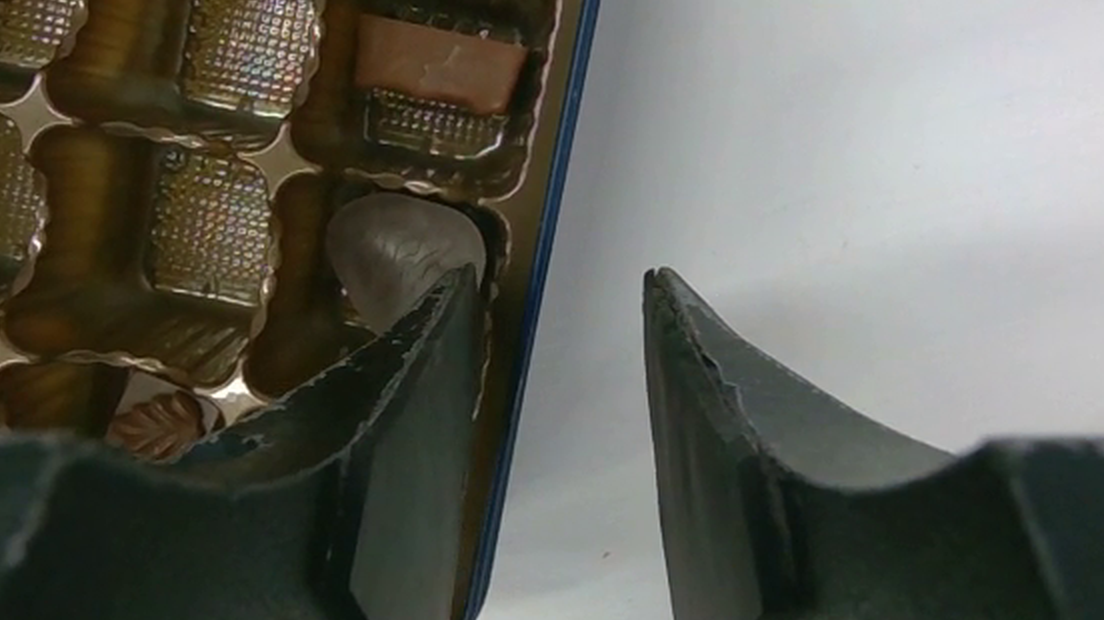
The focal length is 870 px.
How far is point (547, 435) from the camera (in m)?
0.210
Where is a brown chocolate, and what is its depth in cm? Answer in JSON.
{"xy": [421, 63], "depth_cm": 17.9}
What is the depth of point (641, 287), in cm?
21.0
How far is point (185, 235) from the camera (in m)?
0.196
